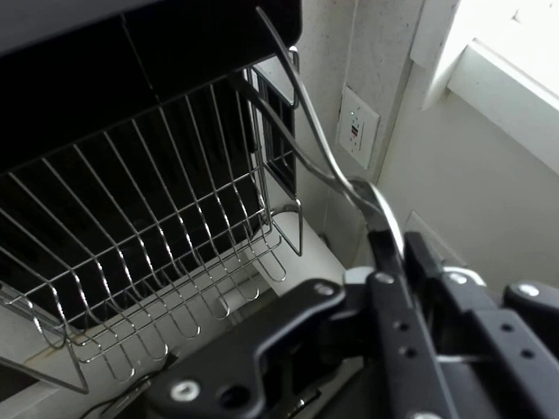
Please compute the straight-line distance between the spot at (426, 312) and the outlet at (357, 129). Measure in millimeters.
593 millimeters
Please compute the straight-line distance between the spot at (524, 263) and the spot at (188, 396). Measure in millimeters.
572 millimeters
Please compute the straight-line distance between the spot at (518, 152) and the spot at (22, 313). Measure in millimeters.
573 millimeters
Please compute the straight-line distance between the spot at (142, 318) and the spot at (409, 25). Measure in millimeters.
551 millimeters
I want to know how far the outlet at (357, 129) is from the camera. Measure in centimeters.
68.9 centimeters
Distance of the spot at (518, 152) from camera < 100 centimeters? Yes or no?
yes
